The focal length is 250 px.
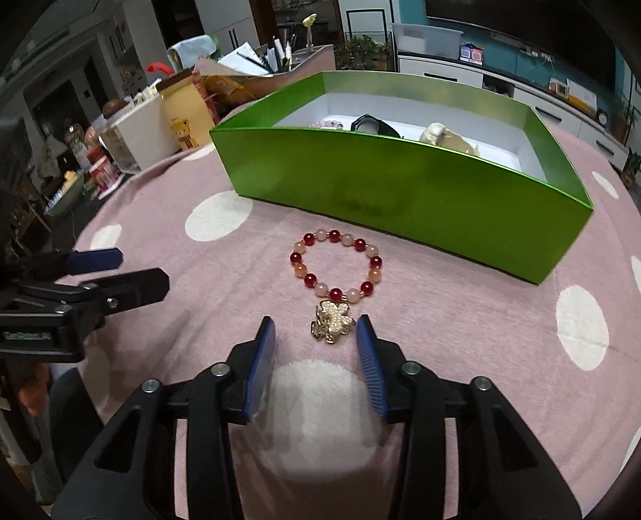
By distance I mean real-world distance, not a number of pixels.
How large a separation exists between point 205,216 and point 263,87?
325 mm

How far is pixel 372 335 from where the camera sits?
0.332 ft

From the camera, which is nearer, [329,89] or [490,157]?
[490,157]

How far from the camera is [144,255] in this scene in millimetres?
203

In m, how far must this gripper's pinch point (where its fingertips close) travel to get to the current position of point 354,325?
0.020

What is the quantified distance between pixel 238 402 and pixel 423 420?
5.5 centimetres

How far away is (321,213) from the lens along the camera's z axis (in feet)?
0.630

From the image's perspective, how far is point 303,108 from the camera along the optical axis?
26.6 centimetres

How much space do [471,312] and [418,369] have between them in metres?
0.076

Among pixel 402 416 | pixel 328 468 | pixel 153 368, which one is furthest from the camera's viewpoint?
pixel 153 368

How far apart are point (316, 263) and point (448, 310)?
3.55 inches

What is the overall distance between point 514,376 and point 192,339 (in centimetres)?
20.1

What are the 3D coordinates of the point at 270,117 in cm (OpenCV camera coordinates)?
(-5.0, -15.1, 22.7)

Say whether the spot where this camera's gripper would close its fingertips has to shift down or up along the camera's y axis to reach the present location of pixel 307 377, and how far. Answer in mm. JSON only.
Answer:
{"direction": "down", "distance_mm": 26}

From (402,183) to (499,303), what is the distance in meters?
0.098

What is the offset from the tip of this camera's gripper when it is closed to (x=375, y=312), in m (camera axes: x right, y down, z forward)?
(0.032, -0.006, 0.008)

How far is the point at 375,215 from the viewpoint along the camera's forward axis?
0.530 feet

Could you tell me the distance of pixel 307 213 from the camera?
0.645 feet

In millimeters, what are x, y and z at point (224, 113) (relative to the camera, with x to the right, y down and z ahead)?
(-195, -308, 428)

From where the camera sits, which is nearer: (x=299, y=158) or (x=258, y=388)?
(x=258, y=388)

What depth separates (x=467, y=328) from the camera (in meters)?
0.119

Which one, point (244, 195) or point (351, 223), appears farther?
point (244, 195)

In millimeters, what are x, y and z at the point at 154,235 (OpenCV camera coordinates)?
(-172, -26, 219)

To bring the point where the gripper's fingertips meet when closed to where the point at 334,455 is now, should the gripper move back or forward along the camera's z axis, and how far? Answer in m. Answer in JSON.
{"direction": "back", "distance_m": 0.037}

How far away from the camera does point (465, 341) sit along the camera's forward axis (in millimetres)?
115

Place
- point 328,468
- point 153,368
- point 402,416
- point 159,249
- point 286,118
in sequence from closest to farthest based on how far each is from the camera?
1. point 402,416
2. point 328,468
3. point 153,368
4. point 159,249
5. point 286,118

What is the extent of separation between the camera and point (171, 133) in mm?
342
